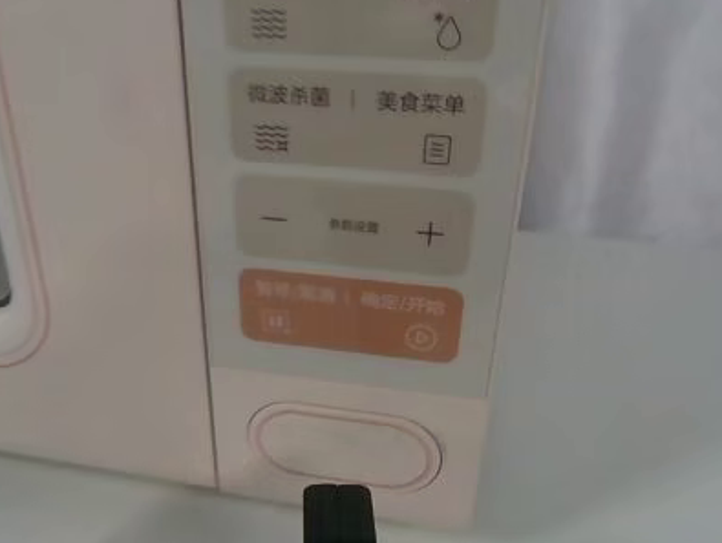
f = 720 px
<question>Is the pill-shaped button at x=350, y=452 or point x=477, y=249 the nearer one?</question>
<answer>point x=477, y=249</answer>
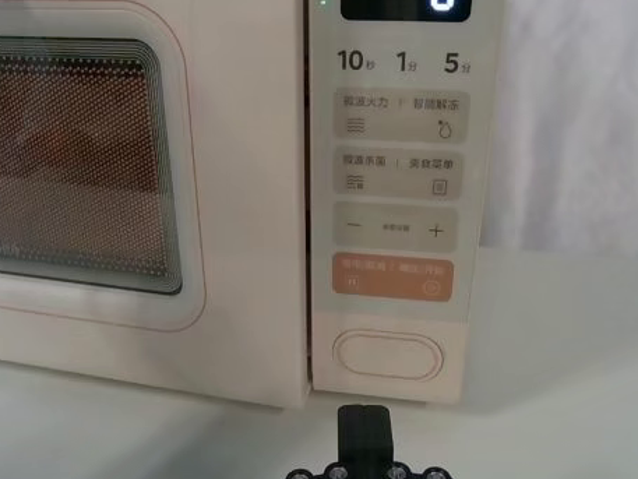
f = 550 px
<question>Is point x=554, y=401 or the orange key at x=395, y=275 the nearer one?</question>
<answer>orange key at x=395, y=275</answer>
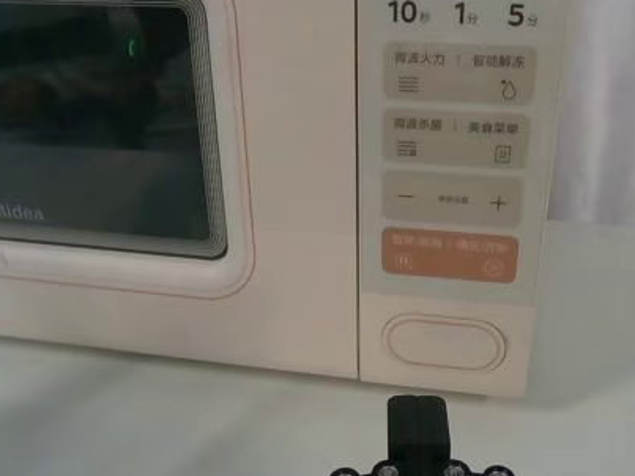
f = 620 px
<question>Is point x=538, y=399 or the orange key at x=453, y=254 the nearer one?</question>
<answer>orange key at x=453, y=254</answer>
